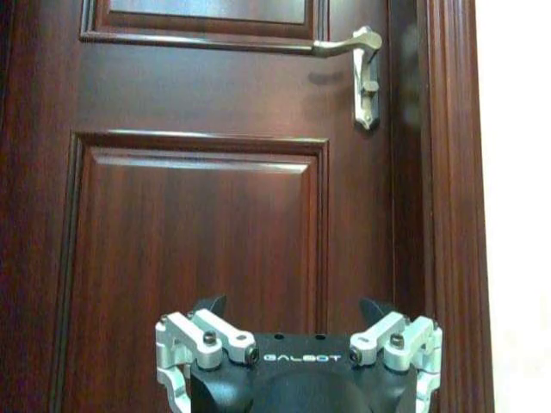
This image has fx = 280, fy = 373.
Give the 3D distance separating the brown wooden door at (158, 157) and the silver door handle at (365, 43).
38.8 centimetres
